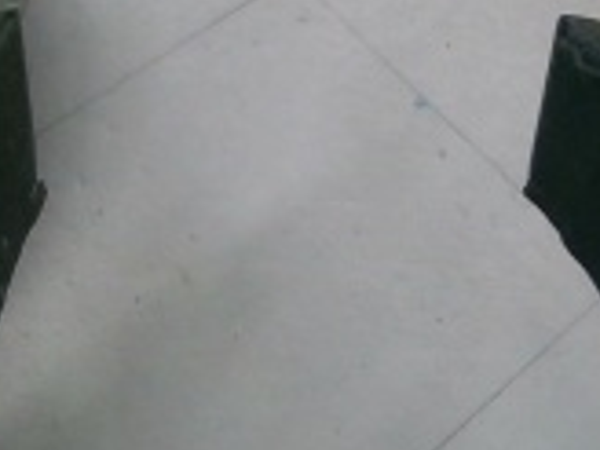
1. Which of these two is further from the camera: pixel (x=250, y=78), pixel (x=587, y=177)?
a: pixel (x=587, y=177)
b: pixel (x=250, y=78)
b: pixel (x=250, y=78)
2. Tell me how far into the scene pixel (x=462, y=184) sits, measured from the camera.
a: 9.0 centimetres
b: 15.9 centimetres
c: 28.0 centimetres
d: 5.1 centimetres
b: 15.9 centimetres
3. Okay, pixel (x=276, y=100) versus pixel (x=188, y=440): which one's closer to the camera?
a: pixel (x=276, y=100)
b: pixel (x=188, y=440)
b: pixel (x=188, y=440)
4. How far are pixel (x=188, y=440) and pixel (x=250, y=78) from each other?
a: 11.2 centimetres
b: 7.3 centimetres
b: 7.3 centimetres
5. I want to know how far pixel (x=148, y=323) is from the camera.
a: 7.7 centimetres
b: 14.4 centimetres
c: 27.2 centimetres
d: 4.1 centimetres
b: 14.4 centimetres
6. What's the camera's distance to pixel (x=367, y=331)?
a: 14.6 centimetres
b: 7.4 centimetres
a: 14.6 centimetres
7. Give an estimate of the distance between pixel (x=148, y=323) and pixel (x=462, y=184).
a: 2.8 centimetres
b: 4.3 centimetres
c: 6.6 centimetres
c: 6.6 centimetres
